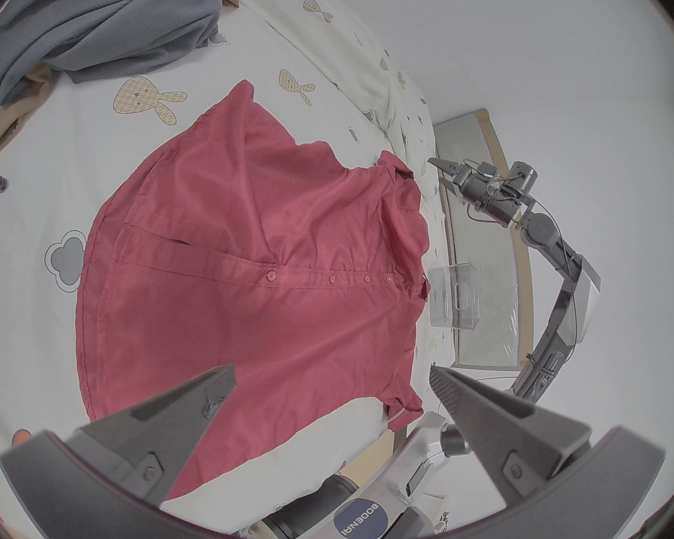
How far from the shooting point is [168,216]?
15.0cm

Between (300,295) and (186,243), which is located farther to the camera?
(300,295)

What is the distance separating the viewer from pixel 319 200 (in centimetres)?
28.3

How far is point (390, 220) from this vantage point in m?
0.458

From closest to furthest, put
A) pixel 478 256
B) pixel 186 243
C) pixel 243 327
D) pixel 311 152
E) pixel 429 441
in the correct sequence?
1. pixel 186 243
2. pixel 243 327
3. pixel 311 152
4. pixel 429 441
5. pixel 478 256

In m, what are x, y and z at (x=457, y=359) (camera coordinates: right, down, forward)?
(0.640, 0.479, 0.967)

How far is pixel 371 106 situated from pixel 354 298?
0.516 metres

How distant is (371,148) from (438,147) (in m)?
0.978

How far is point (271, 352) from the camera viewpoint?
0.210m

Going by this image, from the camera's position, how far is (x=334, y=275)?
31.9 cm

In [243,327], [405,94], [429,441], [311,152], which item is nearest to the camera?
[243,327]

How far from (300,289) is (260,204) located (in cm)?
11.7

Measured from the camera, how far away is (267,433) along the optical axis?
0.197 meters

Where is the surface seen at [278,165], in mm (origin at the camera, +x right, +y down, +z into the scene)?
(-72, -129, 235)

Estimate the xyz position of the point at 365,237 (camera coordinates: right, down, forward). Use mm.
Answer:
(56, -62, 401)

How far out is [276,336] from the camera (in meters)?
0.226

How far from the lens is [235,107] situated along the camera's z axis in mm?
174

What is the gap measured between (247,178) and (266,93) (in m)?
0.197

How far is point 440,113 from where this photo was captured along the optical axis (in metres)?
1.041

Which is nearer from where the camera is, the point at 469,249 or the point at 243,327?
the point at 243,327

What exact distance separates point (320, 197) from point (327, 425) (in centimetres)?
34.7

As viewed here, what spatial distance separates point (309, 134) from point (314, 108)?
0.077 meters

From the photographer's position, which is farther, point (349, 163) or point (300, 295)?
point (349, 163)
